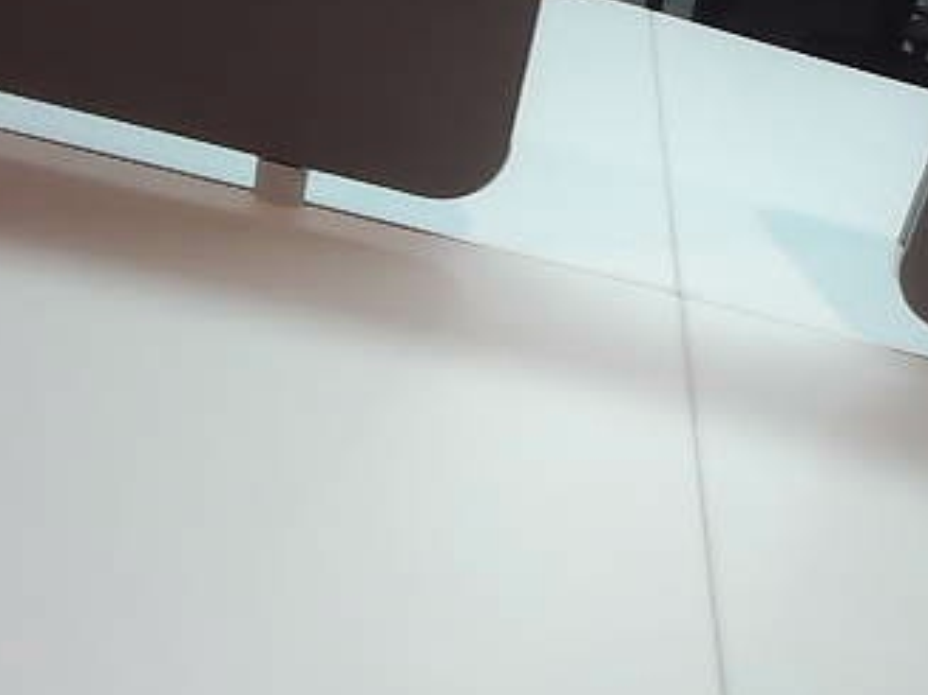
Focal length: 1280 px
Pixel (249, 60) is 6.9 cm above the work surface.
